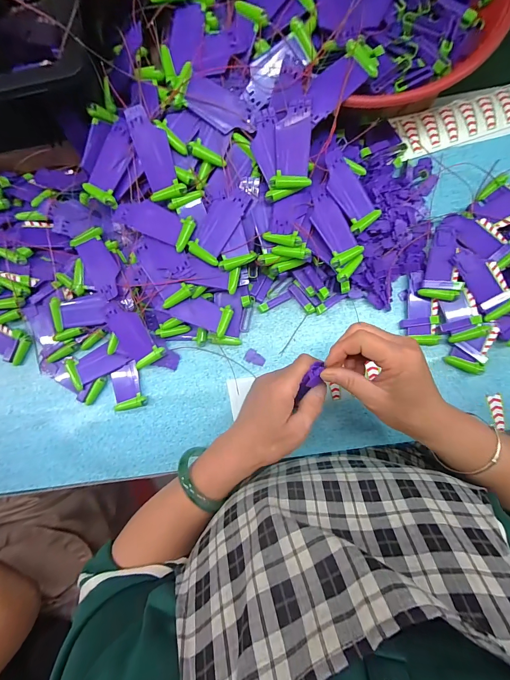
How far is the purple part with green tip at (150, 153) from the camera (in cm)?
33.4
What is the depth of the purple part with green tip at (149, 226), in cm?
35.6
